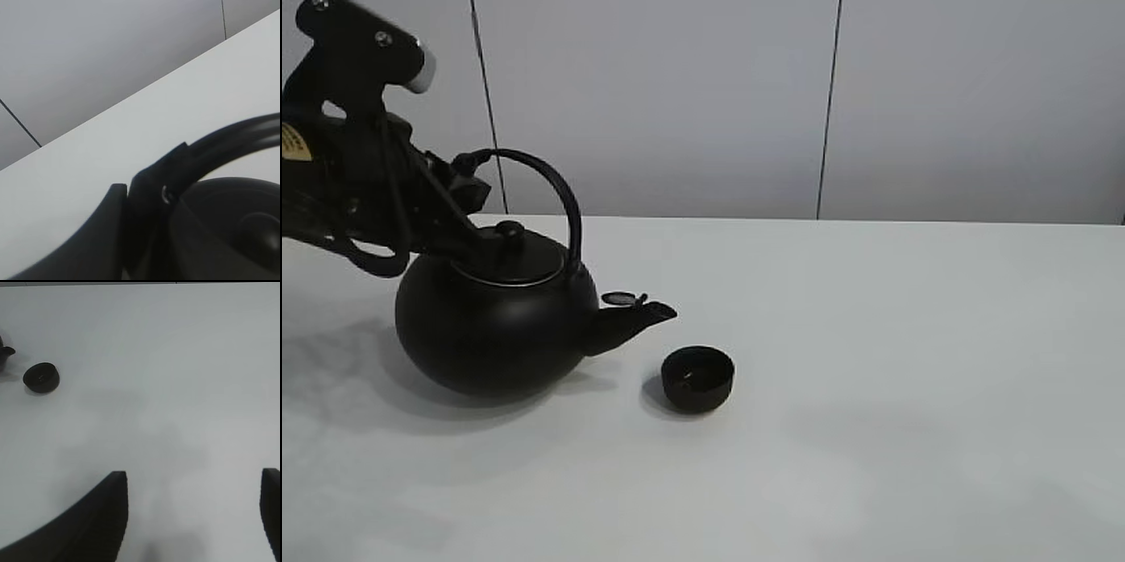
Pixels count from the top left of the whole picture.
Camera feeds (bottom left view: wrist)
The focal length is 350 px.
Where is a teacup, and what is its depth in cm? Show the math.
Position in the image: (41, 377)
Edges: (26, 386), (57, 371)
Size in pixels = sqrt((57 - 26)**2 + (386 - 371)**2) = 34 px
Real size ~ 4.1 cm
Depth = focal length * real size / size in pixels = 350 * 4.1 / 34 = 42.2 cm
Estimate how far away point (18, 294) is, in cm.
58.9
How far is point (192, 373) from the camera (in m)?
0.47
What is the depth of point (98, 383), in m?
0.47
